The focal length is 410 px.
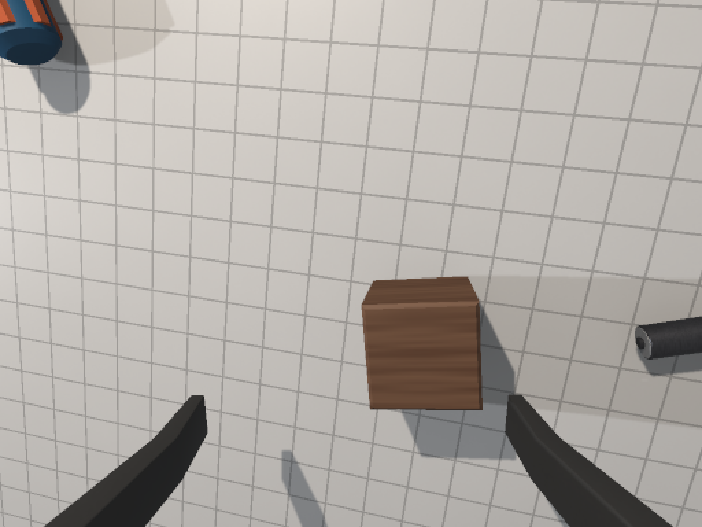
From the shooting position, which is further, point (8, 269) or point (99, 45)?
point (8, 269)

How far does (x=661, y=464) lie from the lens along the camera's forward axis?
0.457 feet

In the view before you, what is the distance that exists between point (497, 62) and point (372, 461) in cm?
14.5

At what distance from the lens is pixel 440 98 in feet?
0.42

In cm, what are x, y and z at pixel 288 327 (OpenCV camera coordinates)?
(-2.3, 2.4, 15.3)

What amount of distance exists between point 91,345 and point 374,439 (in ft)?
0.40

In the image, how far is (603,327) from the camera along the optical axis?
0.13 m

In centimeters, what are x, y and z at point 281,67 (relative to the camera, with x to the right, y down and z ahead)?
(-2.3, -6.4, 13.5)

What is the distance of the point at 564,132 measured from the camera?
125 millimetres

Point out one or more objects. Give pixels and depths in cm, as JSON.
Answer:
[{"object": "cube", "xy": [422, 345], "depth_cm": 11.2}]

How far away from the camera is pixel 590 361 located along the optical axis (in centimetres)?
13.7

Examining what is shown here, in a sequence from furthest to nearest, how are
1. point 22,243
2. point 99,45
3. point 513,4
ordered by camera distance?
point 22,243 → point 99,45 → point 513,4

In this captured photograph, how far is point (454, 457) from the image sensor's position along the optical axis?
15.2 cm

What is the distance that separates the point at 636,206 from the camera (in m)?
0.13

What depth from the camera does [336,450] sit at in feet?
0.52

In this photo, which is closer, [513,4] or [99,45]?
[513,4]

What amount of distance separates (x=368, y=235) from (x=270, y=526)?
0.422ft

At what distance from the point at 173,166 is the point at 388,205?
79 mm
